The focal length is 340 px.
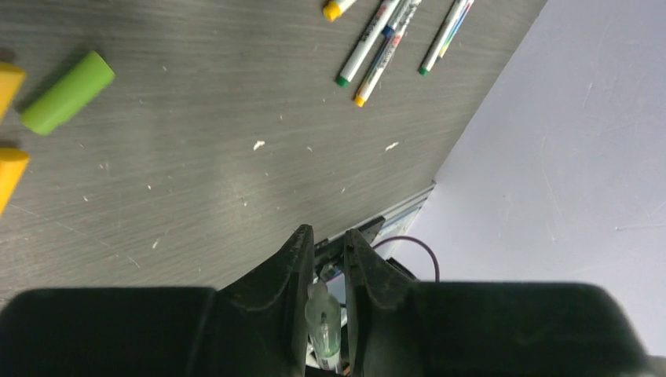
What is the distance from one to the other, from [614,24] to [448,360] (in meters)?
0.68

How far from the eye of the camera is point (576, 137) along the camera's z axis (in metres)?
0.57

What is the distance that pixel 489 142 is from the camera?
0.66 metres

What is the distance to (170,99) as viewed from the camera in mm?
186

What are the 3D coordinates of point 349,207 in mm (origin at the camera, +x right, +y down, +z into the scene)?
(23, 24, 484)

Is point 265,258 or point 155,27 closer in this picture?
point 155,27

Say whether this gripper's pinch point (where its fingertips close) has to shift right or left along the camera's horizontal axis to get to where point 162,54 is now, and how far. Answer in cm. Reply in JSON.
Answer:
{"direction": "left", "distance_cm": 8.2}

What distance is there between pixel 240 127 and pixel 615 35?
0.58 meters

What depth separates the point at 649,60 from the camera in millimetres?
487

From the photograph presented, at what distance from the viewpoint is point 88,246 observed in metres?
0.21

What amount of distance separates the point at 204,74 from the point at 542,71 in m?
0.59

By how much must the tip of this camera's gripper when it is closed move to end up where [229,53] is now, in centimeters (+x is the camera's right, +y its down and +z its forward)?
(-5.7, -9.6, 4.4)

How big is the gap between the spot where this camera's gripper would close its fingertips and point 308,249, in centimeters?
2.7

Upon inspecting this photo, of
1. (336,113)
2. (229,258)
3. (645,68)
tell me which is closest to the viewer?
(336,113)

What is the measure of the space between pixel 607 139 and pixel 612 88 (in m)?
0.08

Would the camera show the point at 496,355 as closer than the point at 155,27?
Yes

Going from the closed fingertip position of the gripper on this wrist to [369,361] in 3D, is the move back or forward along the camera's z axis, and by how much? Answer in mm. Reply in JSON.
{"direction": "back", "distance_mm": 89}

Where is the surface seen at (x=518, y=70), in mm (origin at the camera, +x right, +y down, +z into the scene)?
(326, -212, 591)

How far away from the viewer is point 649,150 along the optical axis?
1.692 ft

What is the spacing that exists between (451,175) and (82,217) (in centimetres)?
67.4

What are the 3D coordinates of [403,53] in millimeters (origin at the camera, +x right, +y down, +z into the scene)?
(68, -132, 325)

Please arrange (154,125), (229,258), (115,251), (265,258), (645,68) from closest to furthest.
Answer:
(154,125) → (115,251) → (229,258) → (265,258) → (645,68)

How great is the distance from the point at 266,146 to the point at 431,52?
0.21m

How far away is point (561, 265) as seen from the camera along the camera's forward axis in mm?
646

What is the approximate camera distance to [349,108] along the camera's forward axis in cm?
32.1

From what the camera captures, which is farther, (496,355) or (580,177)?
(580,177)

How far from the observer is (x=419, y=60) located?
35.8 centimetres
